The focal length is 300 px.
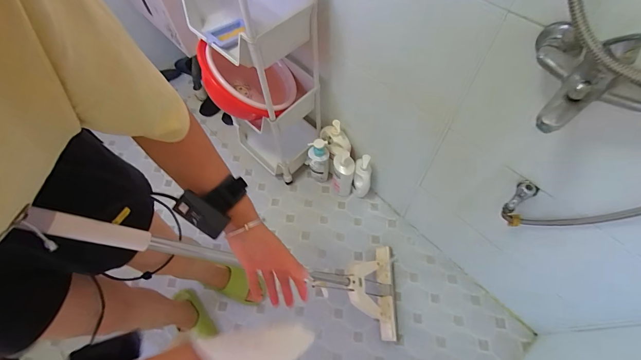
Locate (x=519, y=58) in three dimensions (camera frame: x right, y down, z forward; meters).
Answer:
(0.410, -0.249, 0.614)

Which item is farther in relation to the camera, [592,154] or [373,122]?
[373,122]

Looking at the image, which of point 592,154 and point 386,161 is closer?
point 592,154

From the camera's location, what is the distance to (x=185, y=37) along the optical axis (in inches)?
40.88

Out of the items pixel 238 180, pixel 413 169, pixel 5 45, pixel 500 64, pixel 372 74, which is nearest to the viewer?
pixel 5 45

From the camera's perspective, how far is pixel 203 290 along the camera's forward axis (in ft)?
3.591

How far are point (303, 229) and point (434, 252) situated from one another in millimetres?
509

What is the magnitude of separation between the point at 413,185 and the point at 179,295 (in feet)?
2.957

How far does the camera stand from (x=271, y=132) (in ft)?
4.085

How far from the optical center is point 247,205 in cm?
42.8

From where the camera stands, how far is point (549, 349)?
938mm

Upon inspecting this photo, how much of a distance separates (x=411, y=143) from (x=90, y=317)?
0.936 metres

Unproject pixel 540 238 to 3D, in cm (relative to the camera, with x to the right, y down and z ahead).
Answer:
(54.3, 14.4, 73.6)

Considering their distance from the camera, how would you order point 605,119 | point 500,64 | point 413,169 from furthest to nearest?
point 413,169
point 500,64
point 605,119

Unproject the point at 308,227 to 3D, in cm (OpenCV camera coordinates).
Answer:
(-4.7, 19.0, 120.6)

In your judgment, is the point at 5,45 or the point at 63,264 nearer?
the point at 5,45

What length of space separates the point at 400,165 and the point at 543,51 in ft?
2.036

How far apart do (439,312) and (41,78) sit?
115.9cm

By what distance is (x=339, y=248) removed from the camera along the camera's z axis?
1.163 meters

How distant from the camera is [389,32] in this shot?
2.595 ft

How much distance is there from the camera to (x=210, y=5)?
868mm

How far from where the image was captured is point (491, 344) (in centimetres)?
98.2

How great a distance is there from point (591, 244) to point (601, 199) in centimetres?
12.9
